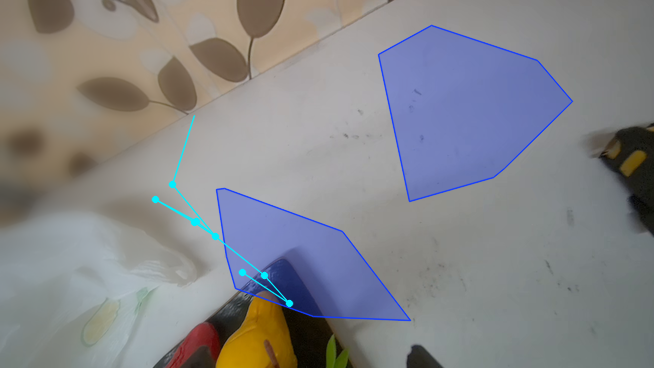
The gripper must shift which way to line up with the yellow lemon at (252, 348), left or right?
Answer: left
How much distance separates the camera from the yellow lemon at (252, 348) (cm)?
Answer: 19.6
